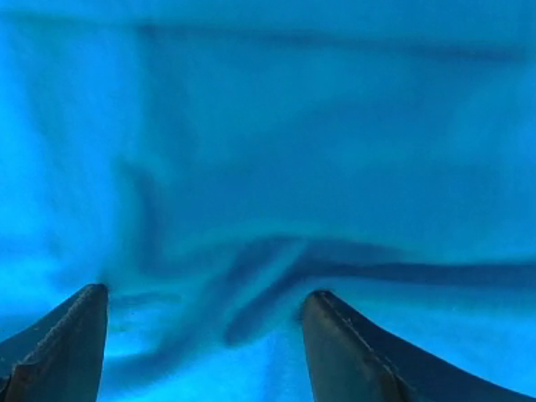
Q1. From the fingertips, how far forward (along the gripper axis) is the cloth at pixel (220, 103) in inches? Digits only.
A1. 1

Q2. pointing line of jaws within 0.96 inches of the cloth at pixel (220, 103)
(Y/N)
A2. N

